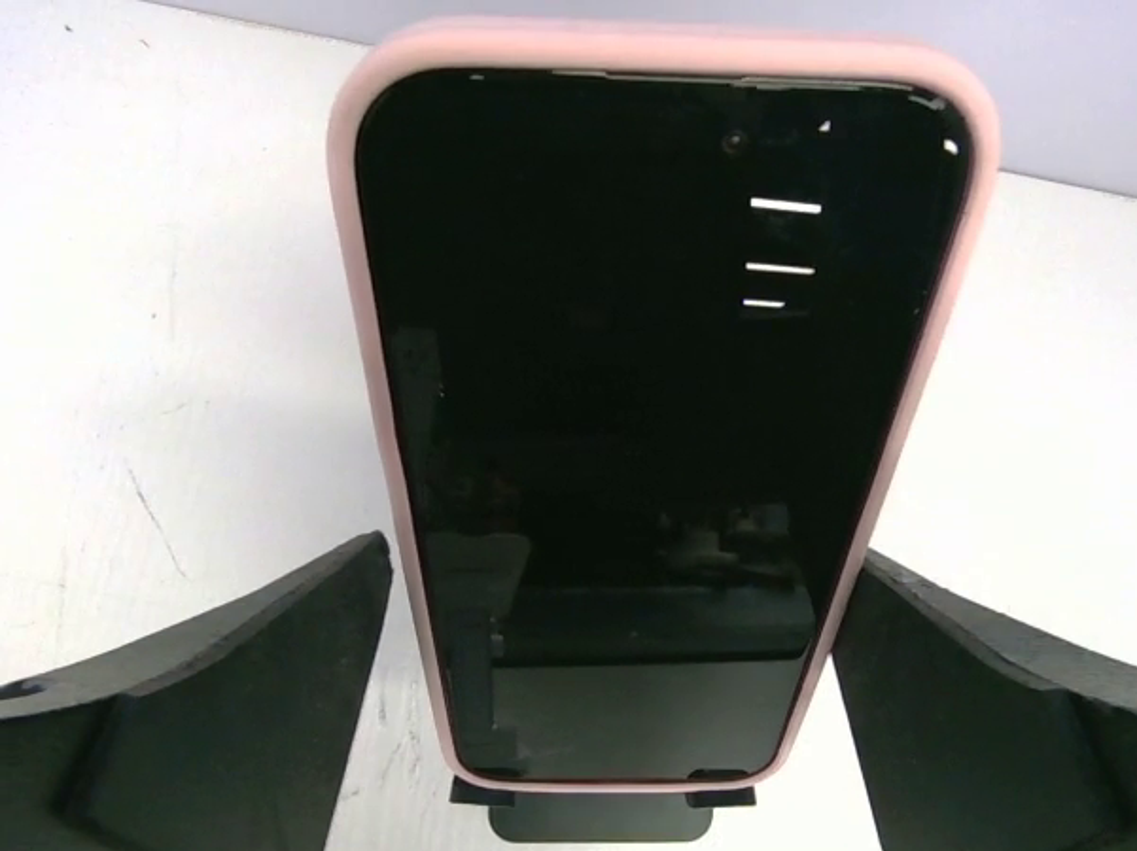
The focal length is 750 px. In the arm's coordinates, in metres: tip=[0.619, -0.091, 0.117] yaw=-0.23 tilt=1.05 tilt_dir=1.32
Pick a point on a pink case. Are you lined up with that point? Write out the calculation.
Pink case: at (451, 42)
Going straight down, the gripper lands at: (601, 551)
Error right in the image: about -0.018 m
Error up in the image: about 0.046 m
Image right, in the arm's axes = (cos(yaw), sin(yaw)) = (cos(-0.23), sin(-0.23)) = (0.974, -0.228)
Image up, in the arm's axes = (-sin(yaw), cos(yaw)) = (0.228, 0.974)
Move = error right * image right + error up * image up = -0.018 * (0.974, -0.228) + 0.046 * (0.228, 0.974) = (-0.007, 0.049) m
New position = tip + move = (0.619, -0.091) + (-0.007, 0.049) = (0.612, -0.042) m
Distance to move = sqrt((-0.007)^2 + 0.049^2) = 0.049 m
Lined up (within 0.02 m)? 0.049 >= 0.02, so no
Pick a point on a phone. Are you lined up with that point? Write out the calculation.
Phone: at (653, 260)
Going straight down, the gripper lands at: (601, 551)
Error right in the image: about 0.003 m
Error up in the image: about 0.031 m
Image right, in the arm's axes = (cos(yaw), sin(yaw)) = (cos(-0.23), sin(-0.23)) = (0.974, -0.228)
Image up, in the arm's axes = (-sin(yaw), cos(yaw)) = (0.228, 0.974)
Move = error right * image right + error up * image up = 0.003 * (0.974, -0.228) + 0.031 * (0.228, 0.974) = (0.010, 0.030) m
New position = tip + move = (0.619, -0.091) + (0.010, 0.030) = (0.629, -0.061) m
Distance to move = sqrt(0.010^2 + 0.030^2) = 0.032 m
Lined up (within 0.02 m)? 0.032 >= 0.02, so no
